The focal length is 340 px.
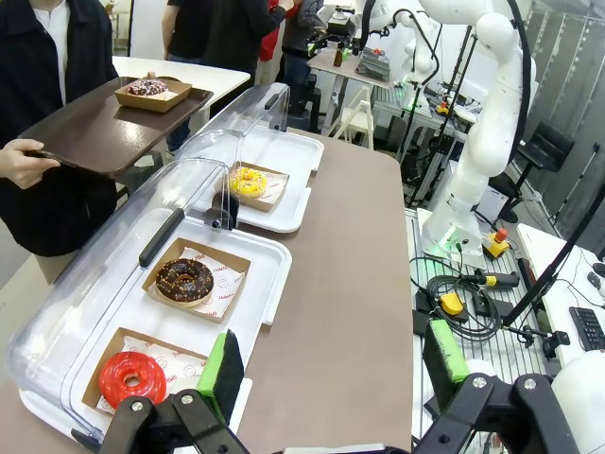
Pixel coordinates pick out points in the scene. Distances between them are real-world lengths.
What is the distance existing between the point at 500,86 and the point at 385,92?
6.421 ft

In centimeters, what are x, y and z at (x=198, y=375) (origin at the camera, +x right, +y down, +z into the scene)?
(-14.1, 19.6, 42.7)

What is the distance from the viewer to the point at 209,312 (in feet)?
1.684

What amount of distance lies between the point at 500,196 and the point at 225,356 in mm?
2447

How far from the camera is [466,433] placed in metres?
0.074

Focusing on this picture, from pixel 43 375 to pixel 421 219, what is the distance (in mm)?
1108

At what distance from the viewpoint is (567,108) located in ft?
8.789

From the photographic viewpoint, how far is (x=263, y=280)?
0.586 m

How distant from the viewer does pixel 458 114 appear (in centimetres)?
228.4

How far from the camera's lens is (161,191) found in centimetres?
45.3

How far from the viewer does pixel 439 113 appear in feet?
7.656

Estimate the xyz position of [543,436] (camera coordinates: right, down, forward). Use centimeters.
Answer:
(6.8, 5.8, 6.6)

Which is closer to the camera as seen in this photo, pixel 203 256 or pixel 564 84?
pixel 203 256

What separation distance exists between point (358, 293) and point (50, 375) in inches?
20.19

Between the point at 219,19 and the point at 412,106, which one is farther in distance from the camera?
the point at 412,106

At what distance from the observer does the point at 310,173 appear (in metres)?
0.869

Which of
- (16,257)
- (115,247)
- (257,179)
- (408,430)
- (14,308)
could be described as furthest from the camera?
(16,257)

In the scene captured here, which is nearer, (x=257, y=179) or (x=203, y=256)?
(x=203, y=256)

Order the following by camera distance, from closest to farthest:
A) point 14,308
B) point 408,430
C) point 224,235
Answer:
1. point 408,430
2. point 224,235
3. point 14,308

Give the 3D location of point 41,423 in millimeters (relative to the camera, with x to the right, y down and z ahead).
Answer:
(-349, 256, 307)

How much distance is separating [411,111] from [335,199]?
5.532 feet

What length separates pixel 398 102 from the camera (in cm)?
238.5

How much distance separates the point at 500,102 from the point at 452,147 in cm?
184.7
